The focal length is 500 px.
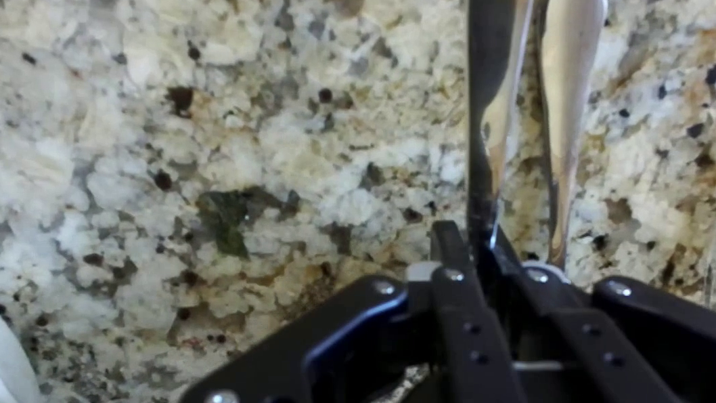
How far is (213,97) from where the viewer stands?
0.540 ft

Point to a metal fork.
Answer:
(495, 72)

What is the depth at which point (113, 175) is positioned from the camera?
0.561ft

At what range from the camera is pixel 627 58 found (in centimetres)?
16.4

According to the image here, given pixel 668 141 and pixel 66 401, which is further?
pixel 66 401

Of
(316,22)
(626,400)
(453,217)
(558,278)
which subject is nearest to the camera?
(626,400)

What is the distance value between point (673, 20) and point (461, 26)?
7.0cm

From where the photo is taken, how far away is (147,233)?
17.8cm

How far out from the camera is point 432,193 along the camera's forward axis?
17.7 centimetres

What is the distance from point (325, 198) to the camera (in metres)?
0.177

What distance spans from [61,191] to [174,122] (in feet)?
0.151

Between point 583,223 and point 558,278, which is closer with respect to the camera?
point 558,278

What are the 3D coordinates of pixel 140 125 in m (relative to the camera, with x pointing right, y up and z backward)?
(-0.071, 0.025, -0.167)

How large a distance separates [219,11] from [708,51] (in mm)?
161

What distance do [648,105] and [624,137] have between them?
13 mm

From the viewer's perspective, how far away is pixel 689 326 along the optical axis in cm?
10.1

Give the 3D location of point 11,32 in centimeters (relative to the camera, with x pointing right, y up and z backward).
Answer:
(-10.5, 5.1, -15.7)

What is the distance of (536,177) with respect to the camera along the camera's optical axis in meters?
0.176
